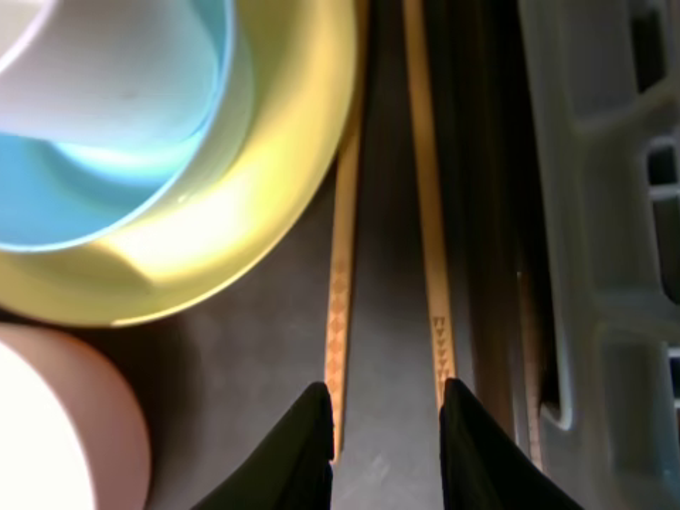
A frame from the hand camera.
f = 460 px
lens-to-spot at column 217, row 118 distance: 13 centimetres
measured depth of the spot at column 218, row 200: 17 centimetres
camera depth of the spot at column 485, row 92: 16 centimetres
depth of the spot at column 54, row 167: 18 centimetres
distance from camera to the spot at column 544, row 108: 12 centimetres
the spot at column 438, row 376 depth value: 16 centimetres
